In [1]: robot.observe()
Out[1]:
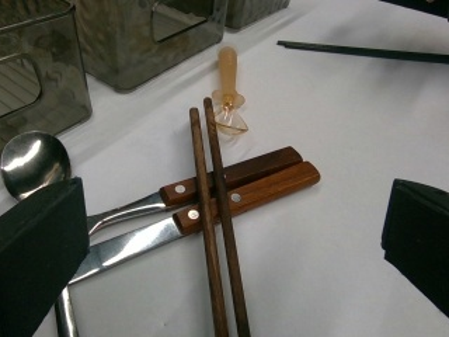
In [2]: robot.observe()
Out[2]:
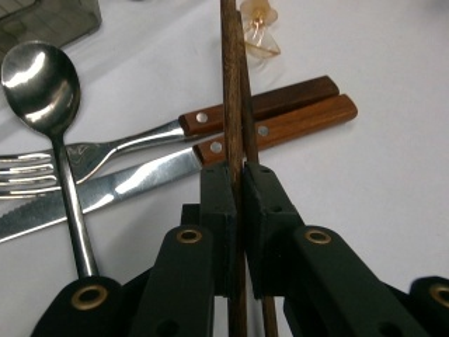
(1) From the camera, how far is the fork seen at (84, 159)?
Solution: 14.5 cm.
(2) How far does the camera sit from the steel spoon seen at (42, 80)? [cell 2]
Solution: 14.8 cm.
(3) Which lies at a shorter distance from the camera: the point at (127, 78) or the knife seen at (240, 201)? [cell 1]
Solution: The knife seen at (240, 201).
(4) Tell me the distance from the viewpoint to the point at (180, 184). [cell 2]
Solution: 15.0 cm.
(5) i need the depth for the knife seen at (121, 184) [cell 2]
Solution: 14.0 cm.
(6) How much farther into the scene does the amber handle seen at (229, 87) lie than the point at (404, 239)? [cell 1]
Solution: 17.7 cm.
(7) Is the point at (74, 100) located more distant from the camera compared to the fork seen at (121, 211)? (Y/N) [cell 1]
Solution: Y.
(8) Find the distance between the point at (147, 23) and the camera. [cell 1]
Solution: 22.5 cm.
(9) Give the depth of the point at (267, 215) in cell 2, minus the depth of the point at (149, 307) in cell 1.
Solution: -6.1 cm.
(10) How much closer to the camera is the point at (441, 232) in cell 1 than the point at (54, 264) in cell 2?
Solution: 5.3 cm.
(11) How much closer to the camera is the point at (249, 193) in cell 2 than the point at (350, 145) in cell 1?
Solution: 14.9 cm.
